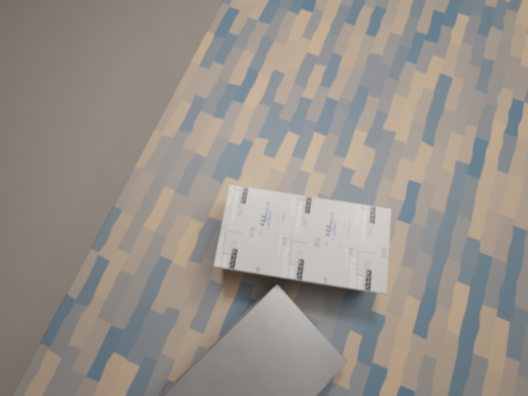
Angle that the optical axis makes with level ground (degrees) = 75
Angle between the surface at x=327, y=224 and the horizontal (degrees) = 0
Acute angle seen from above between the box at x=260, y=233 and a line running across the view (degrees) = 9
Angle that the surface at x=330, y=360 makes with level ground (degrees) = 0
